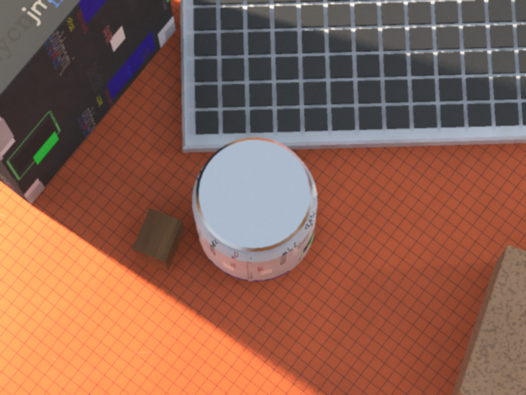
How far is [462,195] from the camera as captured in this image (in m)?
1.110

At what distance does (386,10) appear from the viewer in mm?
1124

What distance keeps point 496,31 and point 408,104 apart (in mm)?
82

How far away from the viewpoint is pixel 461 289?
109.5 centimetres

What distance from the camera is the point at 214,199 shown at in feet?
3.322

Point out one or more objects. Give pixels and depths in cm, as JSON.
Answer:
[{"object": "jar", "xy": [255, 209], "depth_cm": 101.1}]

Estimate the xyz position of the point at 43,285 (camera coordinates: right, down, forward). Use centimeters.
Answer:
(-15.1, 6.1, 109.7)

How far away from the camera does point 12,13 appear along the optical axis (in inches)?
36.43

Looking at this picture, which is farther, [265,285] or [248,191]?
[265,285]

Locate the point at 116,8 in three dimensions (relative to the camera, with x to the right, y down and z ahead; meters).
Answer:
(-0.092, -0.118, 0.991)

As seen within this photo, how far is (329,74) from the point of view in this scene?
1116mm

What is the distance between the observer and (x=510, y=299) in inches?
40.67

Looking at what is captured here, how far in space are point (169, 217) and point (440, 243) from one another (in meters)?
0.190

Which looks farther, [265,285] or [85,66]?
[265,285]

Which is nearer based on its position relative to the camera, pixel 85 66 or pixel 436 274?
pixel 85 66

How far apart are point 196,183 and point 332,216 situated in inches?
4.69

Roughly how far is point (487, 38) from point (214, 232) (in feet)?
0.848

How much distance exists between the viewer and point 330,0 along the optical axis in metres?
1.126
